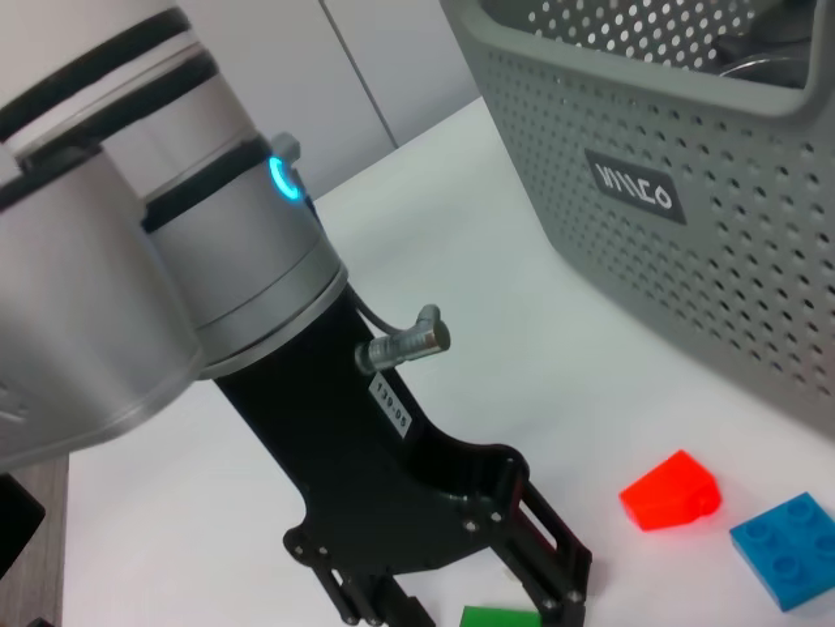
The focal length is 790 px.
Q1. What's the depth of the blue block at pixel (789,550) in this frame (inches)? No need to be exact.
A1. 10 in

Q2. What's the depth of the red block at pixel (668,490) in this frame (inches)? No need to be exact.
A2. 12 in

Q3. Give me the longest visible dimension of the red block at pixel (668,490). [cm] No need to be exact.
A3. 3 cm

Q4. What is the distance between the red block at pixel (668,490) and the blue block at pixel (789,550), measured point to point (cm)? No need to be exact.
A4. 5 cm

